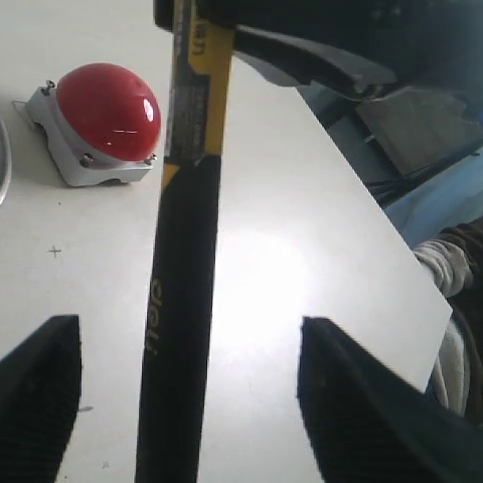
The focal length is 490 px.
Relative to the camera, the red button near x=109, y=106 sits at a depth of 36.9 centimetres.
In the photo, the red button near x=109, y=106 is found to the left of the gripper.
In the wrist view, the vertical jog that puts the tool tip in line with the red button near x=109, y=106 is 2.1 centimetres up.
